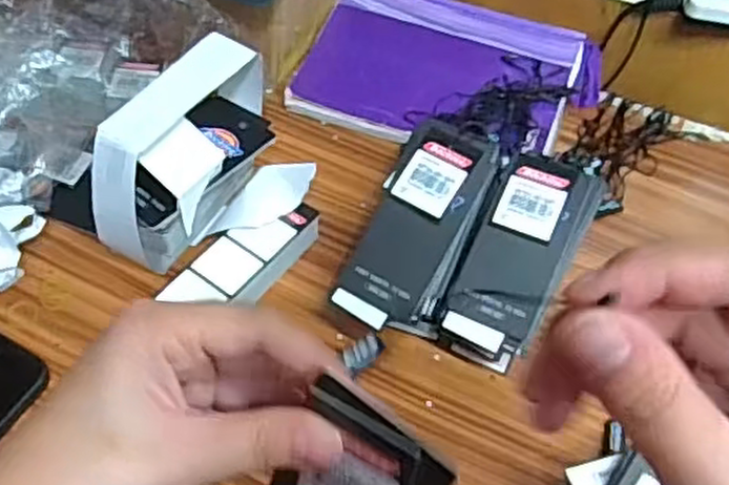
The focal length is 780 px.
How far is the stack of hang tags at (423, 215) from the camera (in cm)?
46.4
